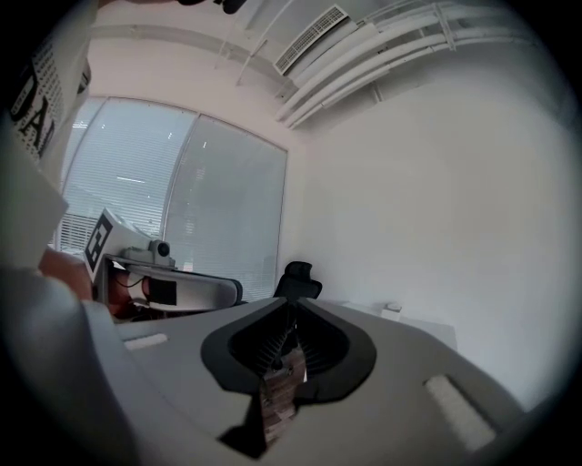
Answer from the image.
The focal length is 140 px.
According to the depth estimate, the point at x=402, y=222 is 84 cm from the camera.
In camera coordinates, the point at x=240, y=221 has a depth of 130 cm.
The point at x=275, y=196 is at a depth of 152 cm.
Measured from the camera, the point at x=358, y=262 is 109 cm away.
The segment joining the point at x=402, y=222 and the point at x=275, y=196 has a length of 125 cm.
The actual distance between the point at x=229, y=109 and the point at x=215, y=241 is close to 147 cm.
